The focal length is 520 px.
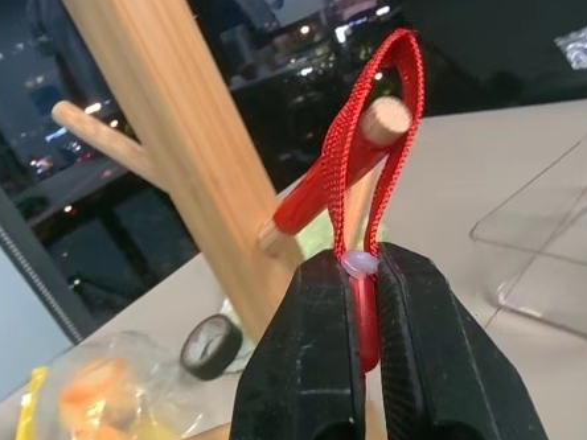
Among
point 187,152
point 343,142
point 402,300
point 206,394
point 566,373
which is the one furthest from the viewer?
point 206,394

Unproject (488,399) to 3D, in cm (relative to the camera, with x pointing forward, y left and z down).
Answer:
(6.2, -2.3, 2.2)

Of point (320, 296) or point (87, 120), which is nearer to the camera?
point (320, 296)

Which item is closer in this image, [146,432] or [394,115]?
[394,115]

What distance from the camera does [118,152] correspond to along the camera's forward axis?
0.554ft

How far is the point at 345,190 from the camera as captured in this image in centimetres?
10.9

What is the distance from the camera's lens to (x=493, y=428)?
0.193 feet

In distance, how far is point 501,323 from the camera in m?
0.334

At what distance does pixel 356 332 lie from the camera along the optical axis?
7.2 centimetres

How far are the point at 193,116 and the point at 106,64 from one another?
0.086ft

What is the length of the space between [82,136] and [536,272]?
1.017ft

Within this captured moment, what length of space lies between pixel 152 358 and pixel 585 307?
301 mm

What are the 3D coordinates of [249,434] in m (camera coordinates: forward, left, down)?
(0.061, 0.005, 0.025)

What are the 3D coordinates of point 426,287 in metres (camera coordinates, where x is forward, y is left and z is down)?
(0.079, -0.020, 0.010)

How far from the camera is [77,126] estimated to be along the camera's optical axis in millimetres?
181

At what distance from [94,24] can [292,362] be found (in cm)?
10.7

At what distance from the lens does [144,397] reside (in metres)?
0.355

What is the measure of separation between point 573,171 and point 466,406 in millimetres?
469

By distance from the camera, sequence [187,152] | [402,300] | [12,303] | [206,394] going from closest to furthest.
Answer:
1. [402,300]
2. [187,152]
3. [206,394]
4. [12,303]

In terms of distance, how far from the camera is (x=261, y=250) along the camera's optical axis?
158 mm

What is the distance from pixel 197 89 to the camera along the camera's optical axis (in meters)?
0.142

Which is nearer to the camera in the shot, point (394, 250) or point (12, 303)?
point (394, 250)

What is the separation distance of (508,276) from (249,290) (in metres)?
0.264
